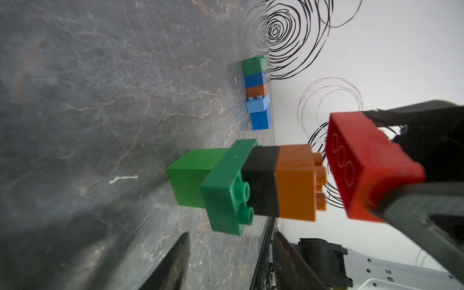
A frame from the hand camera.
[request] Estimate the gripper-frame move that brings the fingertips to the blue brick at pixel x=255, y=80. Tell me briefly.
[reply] Head 44 mm to the right, 57 mm up and 240 mm forward.
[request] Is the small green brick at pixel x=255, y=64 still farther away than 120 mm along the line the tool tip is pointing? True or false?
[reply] True.
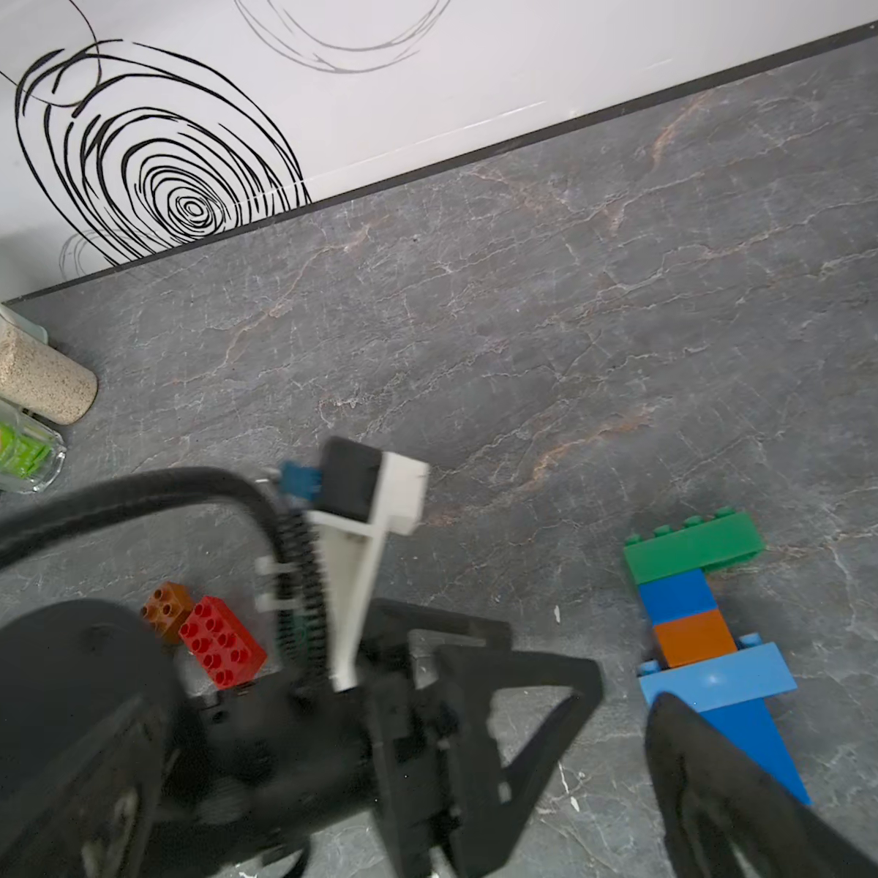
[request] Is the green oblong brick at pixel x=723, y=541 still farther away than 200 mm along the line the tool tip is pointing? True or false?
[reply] False.
